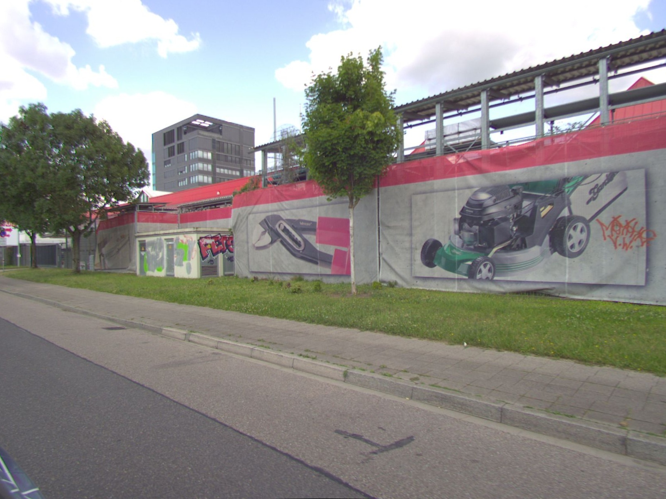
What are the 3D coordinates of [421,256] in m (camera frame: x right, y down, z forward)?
(2.78, 0.22, 13.04)

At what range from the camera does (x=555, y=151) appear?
1047 cm

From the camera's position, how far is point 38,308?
14436 mm

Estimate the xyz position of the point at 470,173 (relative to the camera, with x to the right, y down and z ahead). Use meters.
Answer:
(3.94, -2.12, 11.98)

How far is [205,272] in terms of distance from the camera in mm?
22696

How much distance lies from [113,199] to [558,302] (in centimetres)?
2599

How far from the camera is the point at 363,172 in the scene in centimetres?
1121

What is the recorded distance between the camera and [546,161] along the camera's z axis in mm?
10599

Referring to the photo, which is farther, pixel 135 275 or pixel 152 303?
pixel 135 275

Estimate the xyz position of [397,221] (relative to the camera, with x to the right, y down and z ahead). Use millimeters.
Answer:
(2116, -881, 13635)

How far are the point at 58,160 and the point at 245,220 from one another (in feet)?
42.3

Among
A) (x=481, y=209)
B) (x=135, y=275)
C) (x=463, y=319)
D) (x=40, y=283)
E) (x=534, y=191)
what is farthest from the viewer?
(x=135, y=275)

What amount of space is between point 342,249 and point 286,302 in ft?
15.0

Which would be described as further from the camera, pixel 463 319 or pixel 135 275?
pixel 135 275

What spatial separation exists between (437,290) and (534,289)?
2758 millimetres

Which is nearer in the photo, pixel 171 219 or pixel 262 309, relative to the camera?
pixel 262 309

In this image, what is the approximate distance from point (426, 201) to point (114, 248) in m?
25.1

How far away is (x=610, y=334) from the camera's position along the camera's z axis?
21.8ft

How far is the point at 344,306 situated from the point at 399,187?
519 centimetres

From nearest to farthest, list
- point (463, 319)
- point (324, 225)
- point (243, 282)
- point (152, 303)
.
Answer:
point (463, 319)
point (152, 303)
point (324, 225)
point (243, 282)

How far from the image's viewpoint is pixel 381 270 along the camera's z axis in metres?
14.0

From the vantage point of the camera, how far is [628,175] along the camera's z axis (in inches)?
373

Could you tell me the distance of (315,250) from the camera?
52.7ft
